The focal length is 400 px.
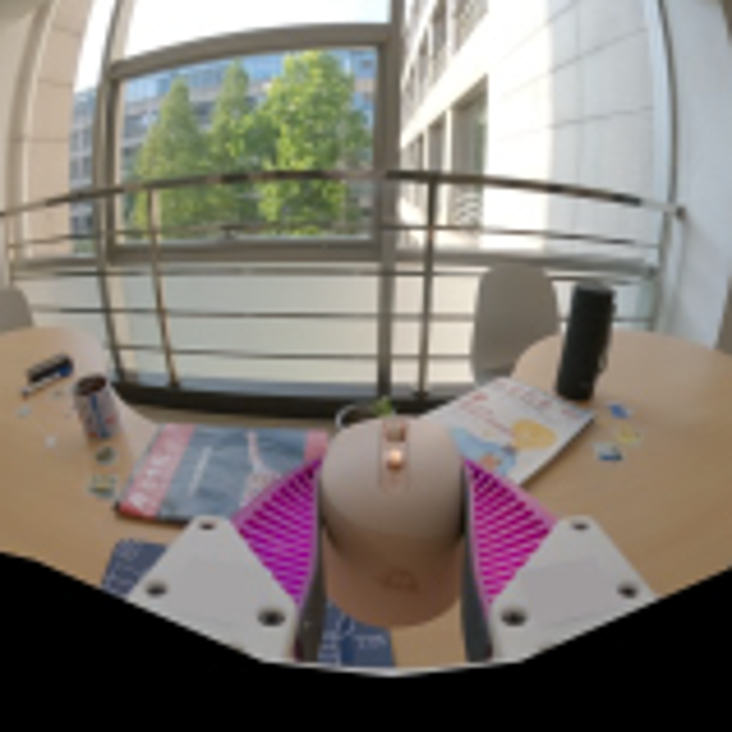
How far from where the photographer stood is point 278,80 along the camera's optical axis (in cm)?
149.2

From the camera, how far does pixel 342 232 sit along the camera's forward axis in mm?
1804

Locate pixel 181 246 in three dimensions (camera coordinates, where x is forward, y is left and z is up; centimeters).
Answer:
(182.8, 94.4, 57.5)

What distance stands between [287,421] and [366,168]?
1.309 m

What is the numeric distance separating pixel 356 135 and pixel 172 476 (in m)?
1.647

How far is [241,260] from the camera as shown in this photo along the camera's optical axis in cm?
186.1

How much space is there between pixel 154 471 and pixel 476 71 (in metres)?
2.289

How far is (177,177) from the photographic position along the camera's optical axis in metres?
1.615

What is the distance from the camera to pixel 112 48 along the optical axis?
1.293 metres

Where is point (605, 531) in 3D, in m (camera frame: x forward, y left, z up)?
(0.401, -0.287, -0.217)

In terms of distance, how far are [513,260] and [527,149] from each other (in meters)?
0.745

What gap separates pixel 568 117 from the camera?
1976 mm

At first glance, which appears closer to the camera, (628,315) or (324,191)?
(324,191)

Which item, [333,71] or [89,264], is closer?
[333,71]

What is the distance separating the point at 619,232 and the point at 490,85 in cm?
112.0

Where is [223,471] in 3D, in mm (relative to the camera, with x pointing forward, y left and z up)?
(519, 196, -150)

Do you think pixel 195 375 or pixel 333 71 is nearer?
pixel 333 71

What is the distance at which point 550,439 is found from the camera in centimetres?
56.8

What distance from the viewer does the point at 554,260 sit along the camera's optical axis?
6.112 ft

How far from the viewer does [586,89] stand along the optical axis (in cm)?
190.3

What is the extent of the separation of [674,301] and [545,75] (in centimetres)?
162.1
